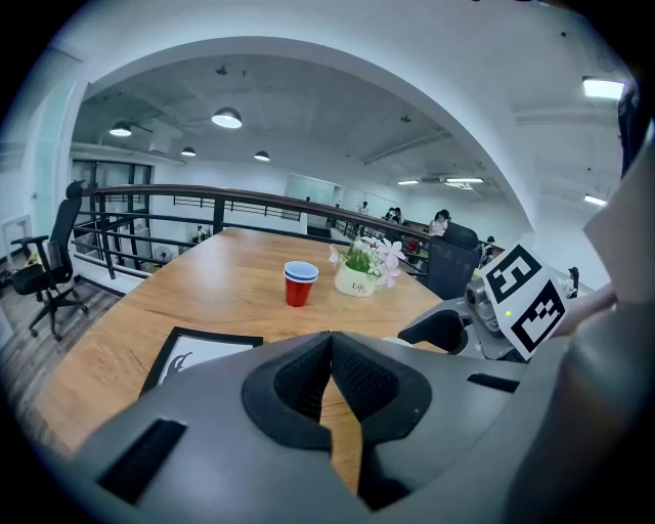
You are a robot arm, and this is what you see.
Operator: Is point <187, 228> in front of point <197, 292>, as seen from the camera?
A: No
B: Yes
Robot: A: No
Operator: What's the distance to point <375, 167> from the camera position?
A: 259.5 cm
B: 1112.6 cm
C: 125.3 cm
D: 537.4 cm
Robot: D: 537.4 cm
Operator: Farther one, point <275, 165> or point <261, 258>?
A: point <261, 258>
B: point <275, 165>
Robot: B: point <275, 165>
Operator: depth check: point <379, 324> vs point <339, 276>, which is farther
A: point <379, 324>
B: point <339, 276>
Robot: B: point <339, 276>
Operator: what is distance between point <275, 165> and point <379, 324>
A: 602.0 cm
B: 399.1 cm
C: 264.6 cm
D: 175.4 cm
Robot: A: 602.0 cm
